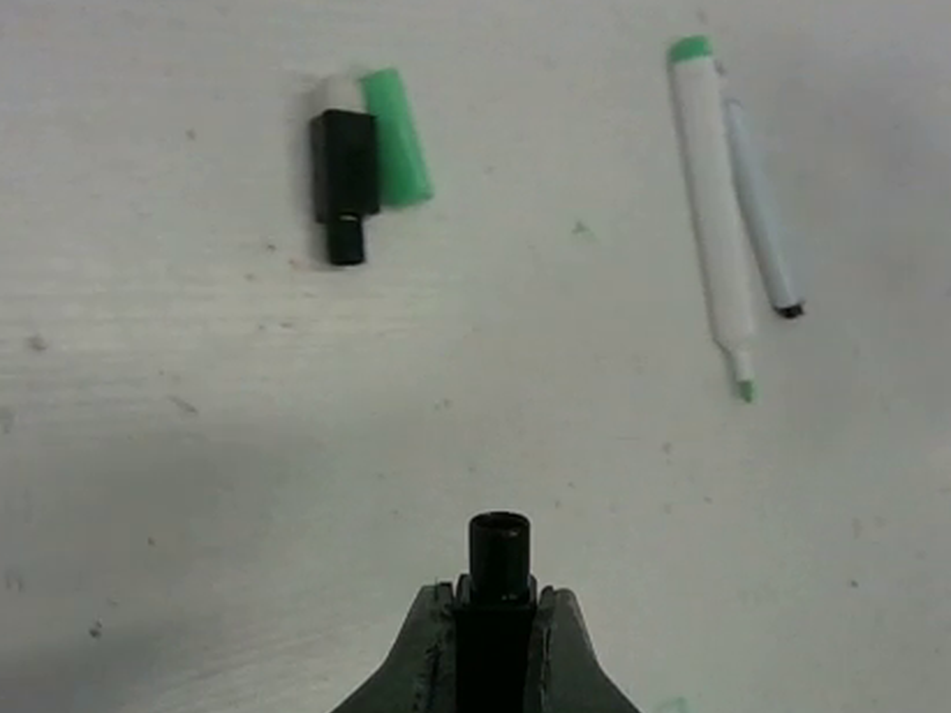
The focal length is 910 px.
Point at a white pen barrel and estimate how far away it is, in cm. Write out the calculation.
Position in the image: (697, 79)
Edges: (691, 56), (742, 378)
Span in pixels = √((742 − 691)² + (378 − 56)²) = 326 px
Physical span ≈ 9.9 cm
Depth = focal length × physical span ÷ span in pixels = 910 × 9.9 ÷ 326 = 27.6 cm
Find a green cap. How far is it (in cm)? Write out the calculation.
Position in the image: (403, 165)
Edges: (385, 71), (409, 203)
Span in pixels = √((409 − 385)² + (203 − 71)²) = 134 px
Physical span ≈ 3.0 cm
Depth = focal length × physical span ÷ span in pixels = 910 × 3.0 ÷ 134 = 20.4 cm
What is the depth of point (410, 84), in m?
0.223
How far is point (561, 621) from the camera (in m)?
0.124
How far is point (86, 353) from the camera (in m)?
0.181
